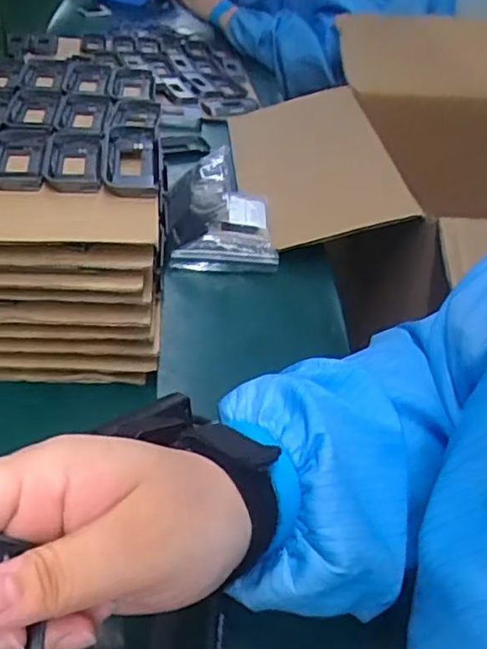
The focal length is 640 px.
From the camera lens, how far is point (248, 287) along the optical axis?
54.8 cm

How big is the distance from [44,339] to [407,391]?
228 mm

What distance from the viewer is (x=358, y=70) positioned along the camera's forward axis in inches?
31.68

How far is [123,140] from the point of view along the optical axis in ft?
1.479

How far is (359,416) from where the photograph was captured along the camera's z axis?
308mm

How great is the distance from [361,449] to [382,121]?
2.099ft

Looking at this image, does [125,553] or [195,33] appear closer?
[125,553]

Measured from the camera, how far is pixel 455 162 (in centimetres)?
93.6

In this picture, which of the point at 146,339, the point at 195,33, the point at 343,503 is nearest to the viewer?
the point at 343,503

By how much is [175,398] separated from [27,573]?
14.0 centimetres

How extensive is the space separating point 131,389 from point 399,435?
19.8 centimetres

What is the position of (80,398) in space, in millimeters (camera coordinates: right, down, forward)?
(-111, 51, 430)

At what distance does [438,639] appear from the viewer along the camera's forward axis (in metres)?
0.257

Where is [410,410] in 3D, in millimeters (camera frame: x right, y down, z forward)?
(88, 46, 339)

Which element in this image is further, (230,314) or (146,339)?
(230,314)

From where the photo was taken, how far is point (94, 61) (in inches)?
35.66

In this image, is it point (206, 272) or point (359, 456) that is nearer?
point (359, 456)

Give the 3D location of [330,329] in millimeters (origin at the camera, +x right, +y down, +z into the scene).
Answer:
(69, 4, 509)

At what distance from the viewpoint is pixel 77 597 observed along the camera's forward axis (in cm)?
19.3

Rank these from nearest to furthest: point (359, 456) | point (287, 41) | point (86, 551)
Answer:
point (86, 551) → point (359, 456) → point (287, 41)

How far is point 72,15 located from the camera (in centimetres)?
102.3

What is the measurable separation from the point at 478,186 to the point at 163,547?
0.893 meters

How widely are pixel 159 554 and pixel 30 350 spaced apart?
244mm
